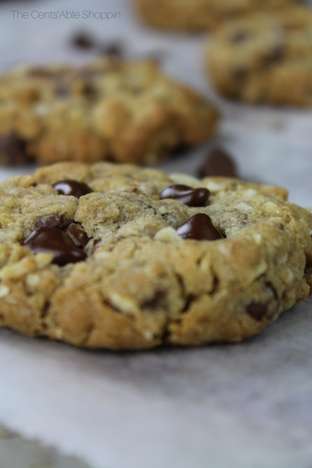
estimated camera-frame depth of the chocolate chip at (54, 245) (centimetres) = 14.0
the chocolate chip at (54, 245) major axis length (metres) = 0.011
